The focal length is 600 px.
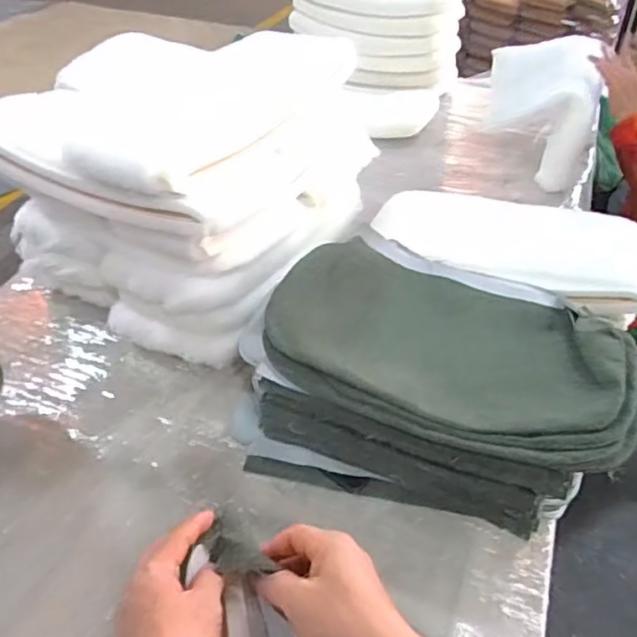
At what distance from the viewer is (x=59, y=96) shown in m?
0.96

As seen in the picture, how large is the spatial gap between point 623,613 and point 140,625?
1.34 m

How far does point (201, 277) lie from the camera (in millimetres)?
887

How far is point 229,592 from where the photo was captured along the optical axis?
505mm

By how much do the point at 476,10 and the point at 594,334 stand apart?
228.9 cm

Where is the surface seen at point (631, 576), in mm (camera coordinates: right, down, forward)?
(764, 627, 1410)

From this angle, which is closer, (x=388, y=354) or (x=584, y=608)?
(x=388, y=354)

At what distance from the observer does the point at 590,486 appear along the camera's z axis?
1.55m

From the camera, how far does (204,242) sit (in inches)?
31.25

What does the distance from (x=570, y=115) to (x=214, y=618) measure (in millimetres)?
1120

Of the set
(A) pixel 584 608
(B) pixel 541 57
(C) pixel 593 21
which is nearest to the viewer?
(B) pixel 541 57

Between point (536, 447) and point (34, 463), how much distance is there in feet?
2.17

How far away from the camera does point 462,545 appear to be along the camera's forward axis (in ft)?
2.45

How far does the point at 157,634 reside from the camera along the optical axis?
42.9 cm

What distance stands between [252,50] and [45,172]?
0.40 meters

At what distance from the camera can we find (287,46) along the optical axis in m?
0.99

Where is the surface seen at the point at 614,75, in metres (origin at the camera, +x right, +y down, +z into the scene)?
(0.591, -0.484, 1.122)

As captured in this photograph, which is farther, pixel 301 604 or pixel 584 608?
pixel 584 608

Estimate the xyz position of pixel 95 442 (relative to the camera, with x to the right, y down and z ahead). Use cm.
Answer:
(-30.8, 17.2, 87.1)

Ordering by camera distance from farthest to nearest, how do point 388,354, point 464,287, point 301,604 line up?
point 464,287, point 388,354, point 301,604

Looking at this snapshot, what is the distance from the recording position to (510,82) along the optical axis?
51.57 inches

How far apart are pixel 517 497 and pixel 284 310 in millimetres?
372

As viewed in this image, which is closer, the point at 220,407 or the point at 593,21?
the point at 220,407
